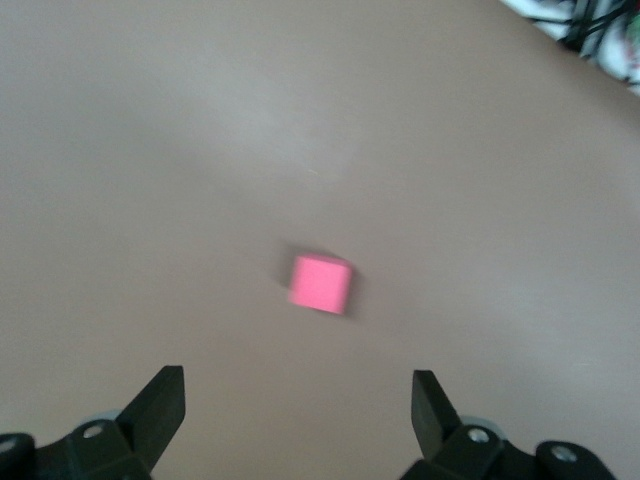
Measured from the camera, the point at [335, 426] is 0.543 m away.
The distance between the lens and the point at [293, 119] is 0.530 m.
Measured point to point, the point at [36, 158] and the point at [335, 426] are 0.596 m apart.
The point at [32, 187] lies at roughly 0.586 m from the camera.
